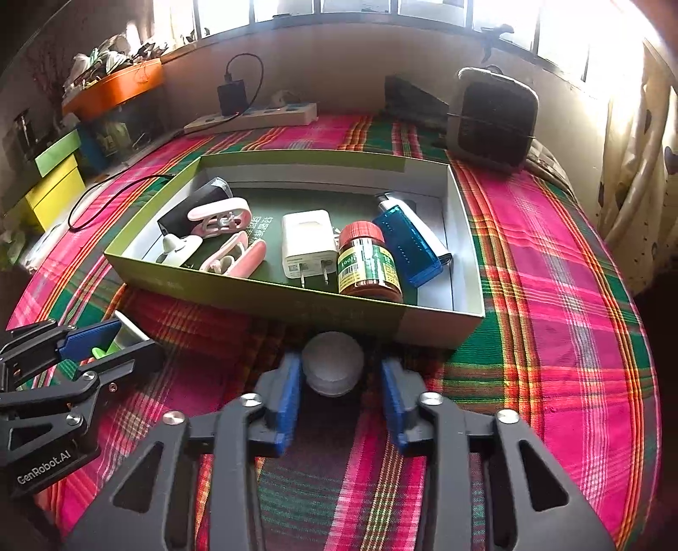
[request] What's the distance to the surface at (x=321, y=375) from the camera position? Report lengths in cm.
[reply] 10.9 cm.
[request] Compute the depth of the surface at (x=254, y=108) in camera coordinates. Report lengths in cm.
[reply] 39.0 cm.
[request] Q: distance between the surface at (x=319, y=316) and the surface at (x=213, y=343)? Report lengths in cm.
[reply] 6.4 cm.
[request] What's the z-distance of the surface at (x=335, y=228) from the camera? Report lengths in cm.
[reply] 18.7 cm.
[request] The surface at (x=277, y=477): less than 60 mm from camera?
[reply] No.
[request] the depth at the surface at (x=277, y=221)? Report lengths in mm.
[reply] 194 mm.
